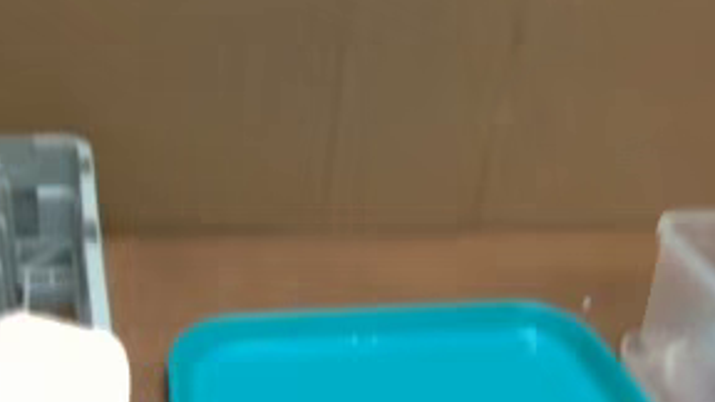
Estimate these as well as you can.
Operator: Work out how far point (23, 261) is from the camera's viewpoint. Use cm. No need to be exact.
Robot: Close to 58 centimetres.
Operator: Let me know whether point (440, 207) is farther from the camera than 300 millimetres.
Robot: Yes.
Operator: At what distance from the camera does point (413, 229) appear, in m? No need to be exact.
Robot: I'd estimate 0.74 metres.
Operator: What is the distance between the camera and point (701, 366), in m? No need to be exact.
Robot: Close to 0.53 metres.
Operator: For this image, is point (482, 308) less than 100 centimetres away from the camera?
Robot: Yes.
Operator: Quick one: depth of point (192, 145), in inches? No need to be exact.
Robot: 26 inches from the camera.
